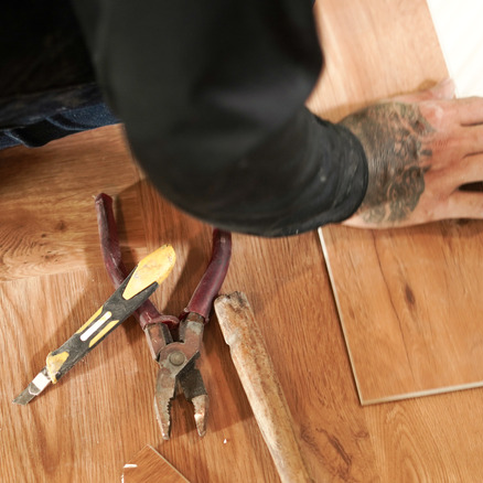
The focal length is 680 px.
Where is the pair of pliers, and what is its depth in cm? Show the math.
Position in the image: (164, 325)
Opposite edges: (107, 195), (202, 433)
Apparent span = sqrt((202 - 107)^2 + (433 - 195)^2) = 256 px
Actual span ≈ 19.5 cm
Distance = focal length * actual span / apparent span = 680 * 19.5 / 256 = 51.8 cm
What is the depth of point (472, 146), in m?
0.53
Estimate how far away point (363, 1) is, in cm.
59.3
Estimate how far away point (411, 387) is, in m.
0.53
